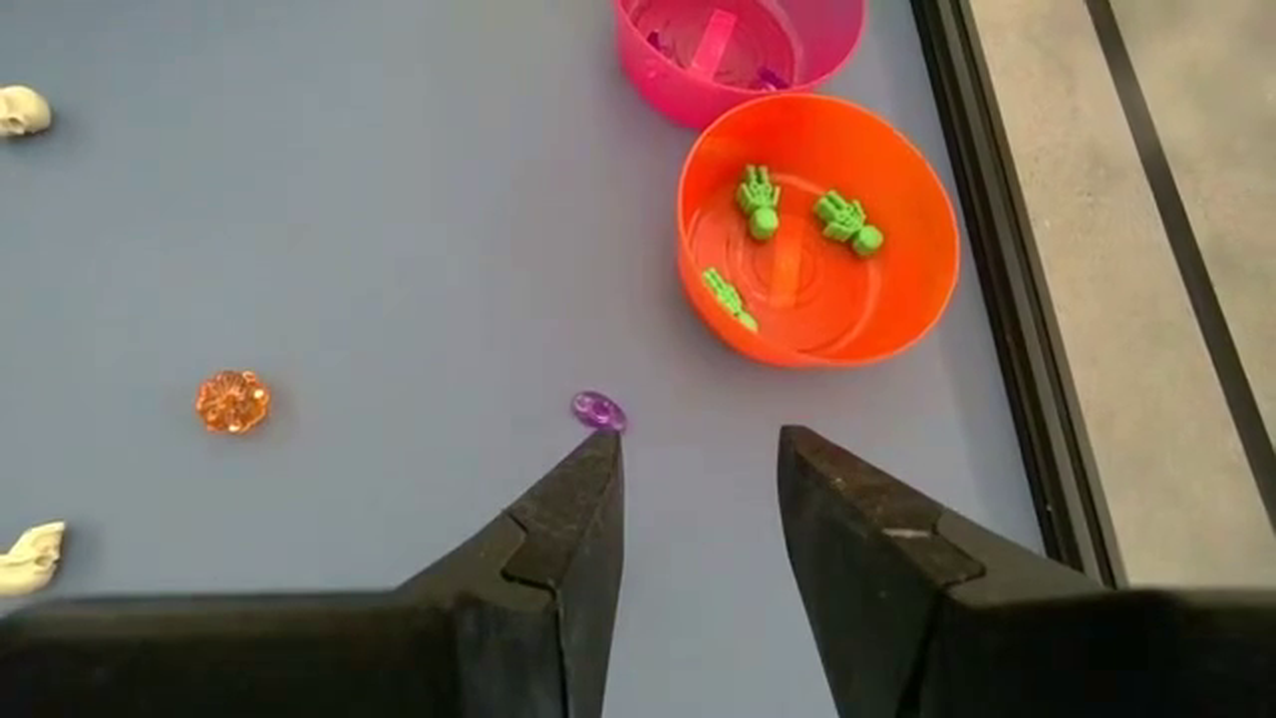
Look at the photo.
Where should a robot be, left or right of the cream skull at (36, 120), to push it away from the side edge of the picture it's nearest?
Left
If the cream skull were pushed straight toward the purple trinket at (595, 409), which way would it move from the camera's view, right or left?
Right
